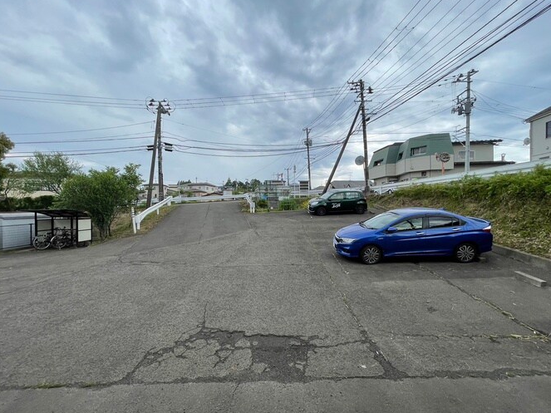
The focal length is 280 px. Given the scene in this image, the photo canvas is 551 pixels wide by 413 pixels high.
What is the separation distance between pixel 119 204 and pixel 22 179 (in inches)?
1068

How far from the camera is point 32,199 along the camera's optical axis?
32342 millimetres

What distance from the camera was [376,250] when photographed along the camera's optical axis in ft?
24.5

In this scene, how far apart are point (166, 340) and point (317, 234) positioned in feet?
28.0

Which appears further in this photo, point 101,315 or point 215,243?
point 215,243

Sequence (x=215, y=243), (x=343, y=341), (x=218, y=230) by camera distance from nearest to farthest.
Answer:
(x=343, y=341)
(x=215, y=243)
(x=218, y=230)

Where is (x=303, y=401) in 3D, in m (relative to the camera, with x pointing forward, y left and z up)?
(2.62, -0.27, -1.87)

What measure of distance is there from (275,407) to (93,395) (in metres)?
1.82

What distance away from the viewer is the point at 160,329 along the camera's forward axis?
4.12 m

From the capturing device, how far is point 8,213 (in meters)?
15.1

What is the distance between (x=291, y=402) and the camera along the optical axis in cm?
261

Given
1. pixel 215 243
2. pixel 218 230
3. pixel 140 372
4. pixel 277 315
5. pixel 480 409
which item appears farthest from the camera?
pixel 218 230

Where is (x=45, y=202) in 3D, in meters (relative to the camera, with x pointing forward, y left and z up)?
(30.95, 25.72, 0.43)

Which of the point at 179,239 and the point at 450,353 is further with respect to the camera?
the point at 179,239

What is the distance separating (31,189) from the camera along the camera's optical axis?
32670 millimetres

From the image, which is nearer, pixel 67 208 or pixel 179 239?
pixel 179 239

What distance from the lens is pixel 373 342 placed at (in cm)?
371

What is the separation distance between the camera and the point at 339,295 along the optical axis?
5386 mm

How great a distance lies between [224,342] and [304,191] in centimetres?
2772

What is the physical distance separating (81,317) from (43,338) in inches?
27.3

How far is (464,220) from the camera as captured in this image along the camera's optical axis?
7660mm

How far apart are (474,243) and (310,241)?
5051 millimetres

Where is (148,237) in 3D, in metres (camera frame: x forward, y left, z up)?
(12.67, 5.82, -1.42)
